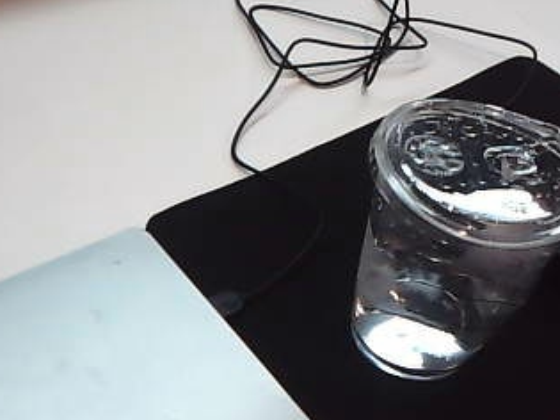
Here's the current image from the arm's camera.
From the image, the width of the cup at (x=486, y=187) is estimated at 8.0 cm.
